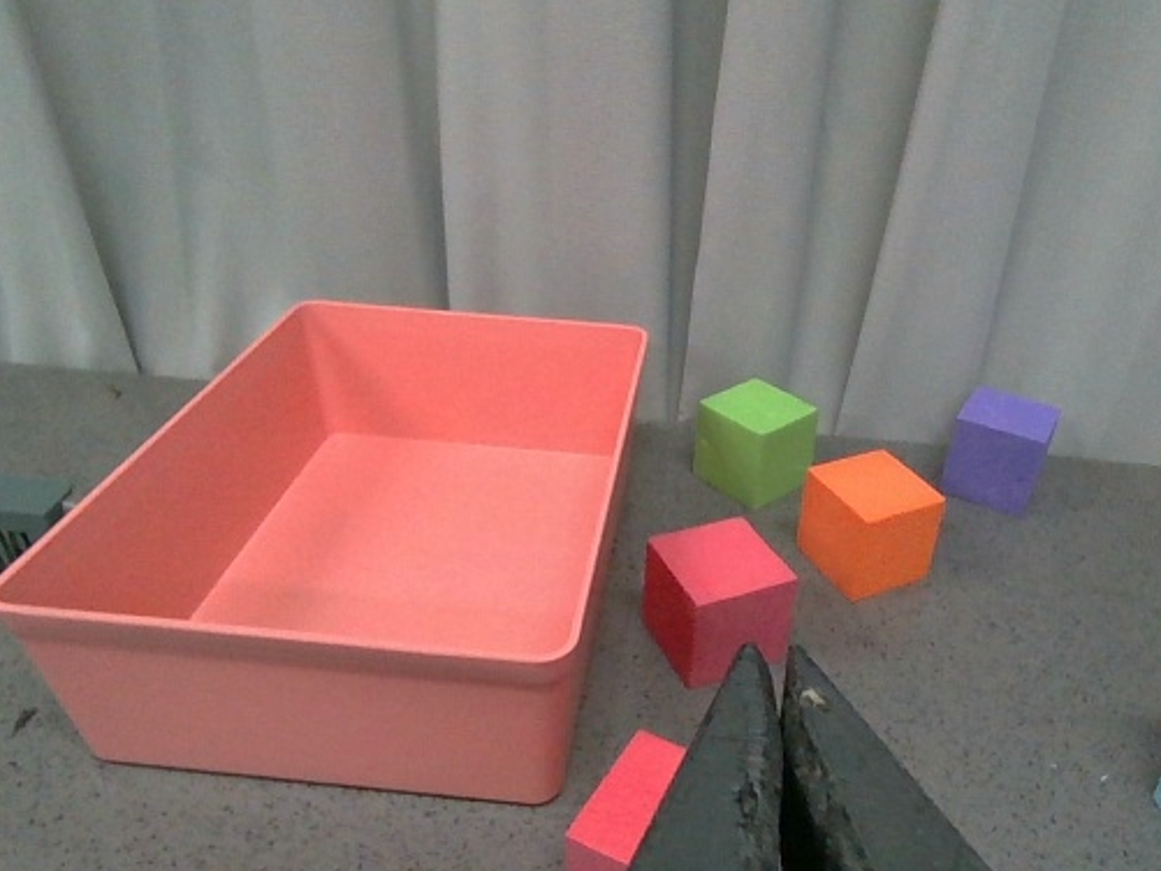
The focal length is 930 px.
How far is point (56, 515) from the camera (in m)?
0.555
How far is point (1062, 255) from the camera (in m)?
0.660
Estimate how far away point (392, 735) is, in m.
0.391
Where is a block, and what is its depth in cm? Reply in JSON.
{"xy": [872, 517], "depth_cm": 52.9}
